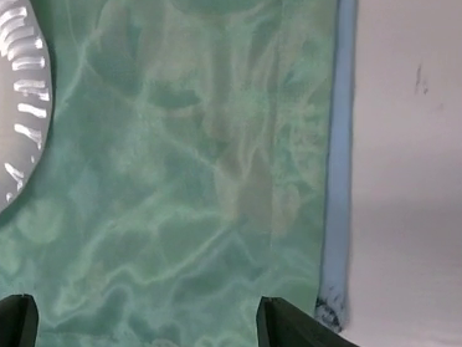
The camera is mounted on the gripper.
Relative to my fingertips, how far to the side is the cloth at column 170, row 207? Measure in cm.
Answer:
0.9 centimetres right
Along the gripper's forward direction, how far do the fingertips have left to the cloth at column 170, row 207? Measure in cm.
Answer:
12.8 centimetres
